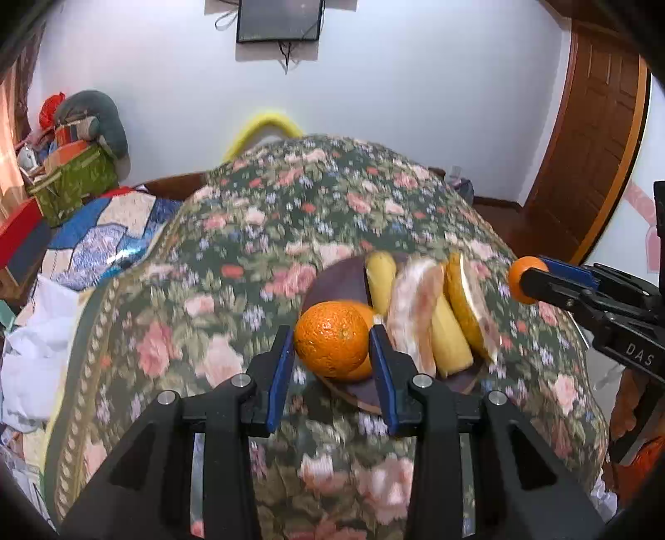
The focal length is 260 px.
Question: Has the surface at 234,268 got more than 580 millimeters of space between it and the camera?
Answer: No.

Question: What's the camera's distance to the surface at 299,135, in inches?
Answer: Roughly 49.2 inches from the viewpoint.

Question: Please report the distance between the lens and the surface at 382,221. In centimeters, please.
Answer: Looks like 41.3 centimeters.

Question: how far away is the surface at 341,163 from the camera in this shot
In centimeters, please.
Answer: Maybe 51.5 centimeters.

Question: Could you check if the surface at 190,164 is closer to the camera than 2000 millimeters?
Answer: Yes.

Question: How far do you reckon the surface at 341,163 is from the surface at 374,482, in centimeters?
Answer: Roughly 53.6 centimeters in a straight line.

